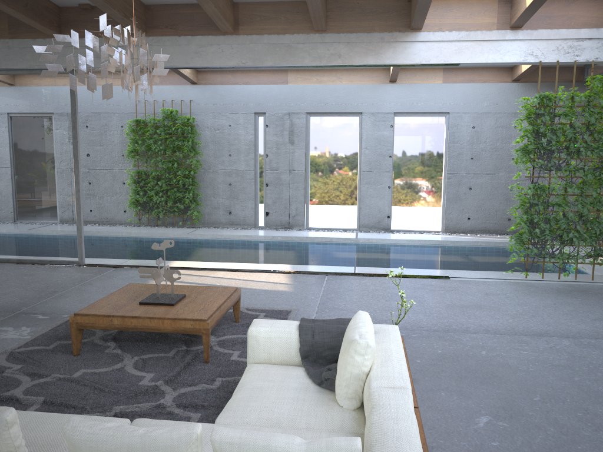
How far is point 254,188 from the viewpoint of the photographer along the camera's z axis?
11.3 m

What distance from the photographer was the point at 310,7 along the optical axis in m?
5.74

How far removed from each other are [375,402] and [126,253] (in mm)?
7228

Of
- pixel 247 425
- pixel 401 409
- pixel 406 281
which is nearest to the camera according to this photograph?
pixel 401 409

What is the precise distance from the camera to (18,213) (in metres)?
7.53

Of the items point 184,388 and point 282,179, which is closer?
point 184,388

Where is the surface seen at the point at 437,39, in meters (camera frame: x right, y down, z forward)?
(1.67, -2.29, 6.41)

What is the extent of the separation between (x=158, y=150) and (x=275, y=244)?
3684mm

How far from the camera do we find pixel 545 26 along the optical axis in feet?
20.5

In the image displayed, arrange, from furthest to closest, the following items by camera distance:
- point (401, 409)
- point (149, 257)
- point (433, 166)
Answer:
point (433, 166) → point (149, 257) → point (401, 409)

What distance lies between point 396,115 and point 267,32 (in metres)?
4.78

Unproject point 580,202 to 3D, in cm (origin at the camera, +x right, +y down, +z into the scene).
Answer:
(342, -29, 638)

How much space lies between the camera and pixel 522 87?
10.4 meters

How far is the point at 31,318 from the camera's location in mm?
5053

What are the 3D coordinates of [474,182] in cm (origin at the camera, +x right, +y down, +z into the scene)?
(356, -90, 1072)

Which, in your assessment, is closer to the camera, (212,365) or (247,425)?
(247,425)

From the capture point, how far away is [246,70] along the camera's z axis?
36.3 feet

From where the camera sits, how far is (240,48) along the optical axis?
6.72m

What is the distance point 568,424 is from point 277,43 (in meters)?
5.32

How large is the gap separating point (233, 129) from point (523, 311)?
748cm

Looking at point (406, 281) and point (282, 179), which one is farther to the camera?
point (282, 179)

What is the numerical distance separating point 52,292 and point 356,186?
22.0 feet

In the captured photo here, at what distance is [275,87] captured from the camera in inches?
431
